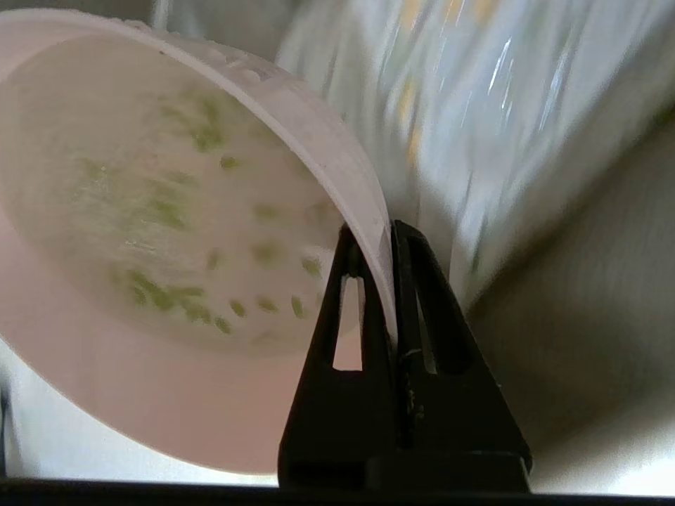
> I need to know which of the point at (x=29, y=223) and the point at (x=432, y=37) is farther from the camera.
The point at (x=432, y=37)
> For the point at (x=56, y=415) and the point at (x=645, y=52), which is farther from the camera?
The point at (x=56, y=415)
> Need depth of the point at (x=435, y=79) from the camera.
Approx. 32.6 centimeters
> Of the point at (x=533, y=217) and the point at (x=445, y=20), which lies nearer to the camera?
The point at (x=445, y=20)
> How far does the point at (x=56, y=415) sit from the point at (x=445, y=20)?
Approx. 40.0 centimeters
